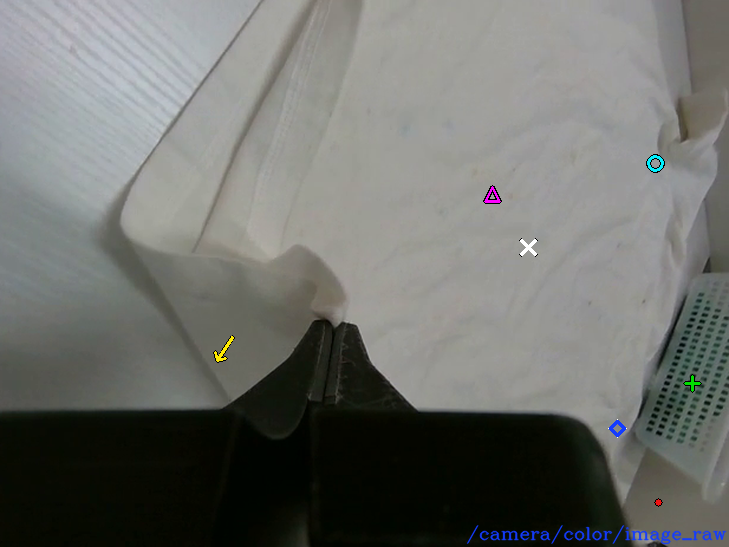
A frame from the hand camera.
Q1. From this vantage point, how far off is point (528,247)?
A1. about 14.3 inches

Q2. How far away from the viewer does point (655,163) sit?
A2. about 20.0 inches

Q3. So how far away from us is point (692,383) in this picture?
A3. about 26.1 inches

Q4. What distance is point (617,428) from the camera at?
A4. about 25.2 inches

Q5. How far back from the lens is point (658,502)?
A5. about 30.9 inches

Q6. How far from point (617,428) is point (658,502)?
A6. about 10.7 inches

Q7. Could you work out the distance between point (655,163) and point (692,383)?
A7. about 13.8 inches

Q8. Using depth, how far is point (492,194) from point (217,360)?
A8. about 8.3 inches

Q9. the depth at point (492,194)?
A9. about 12.4 inches

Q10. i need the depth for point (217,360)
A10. about 7.9 inches

